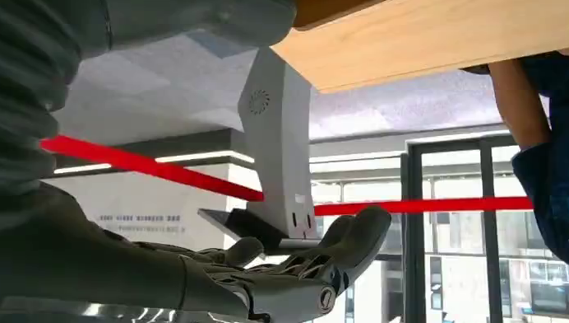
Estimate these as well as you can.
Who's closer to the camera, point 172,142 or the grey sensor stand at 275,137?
the grey sensor stand at 275,137

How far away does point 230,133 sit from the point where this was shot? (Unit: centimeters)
276.9 cm

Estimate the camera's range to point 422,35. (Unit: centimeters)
41.4 cm

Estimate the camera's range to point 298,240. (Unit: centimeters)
116.1 cm

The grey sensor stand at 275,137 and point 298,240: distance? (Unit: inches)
13.6 in

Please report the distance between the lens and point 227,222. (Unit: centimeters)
110.5 cm

